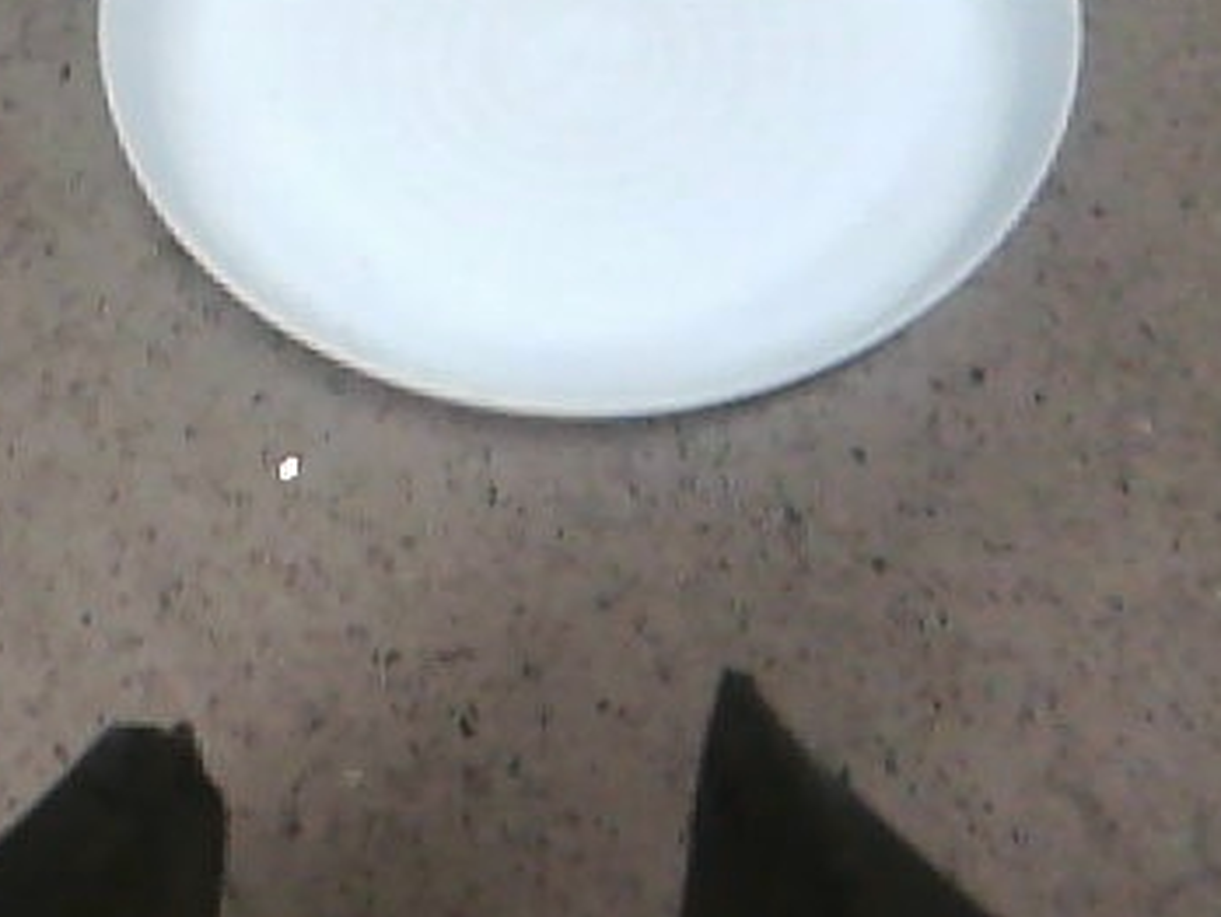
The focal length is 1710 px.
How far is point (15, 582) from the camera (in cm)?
29.9
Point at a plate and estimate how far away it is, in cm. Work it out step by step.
Location: (586, 54)
Edges: (103, 56), (1075, 56)
Span in the image = 1075 − 103 = 972 px
Physical span ≈ 18.1 cm
Depth = focal length × physical span / span in the image = 1710 × 18.1 / 972 = 31.8 cm
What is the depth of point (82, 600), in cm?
29.7
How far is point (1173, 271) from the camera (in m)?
0.316
